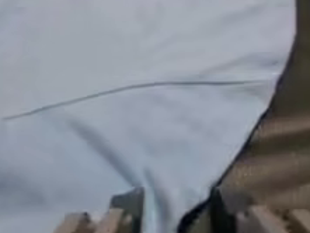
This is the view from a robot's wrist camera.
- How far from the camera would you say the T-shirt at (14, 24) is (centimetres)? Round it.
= 33
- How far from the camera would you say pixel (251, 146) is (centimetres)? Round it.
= 24
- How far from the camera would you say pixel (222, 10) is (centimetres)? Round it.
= 31
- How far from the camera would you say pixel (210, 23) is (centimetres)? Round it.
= 31
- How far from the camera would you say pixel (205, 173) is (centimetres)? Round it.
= 24
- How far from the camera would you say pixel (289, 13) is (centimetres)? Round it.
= 30
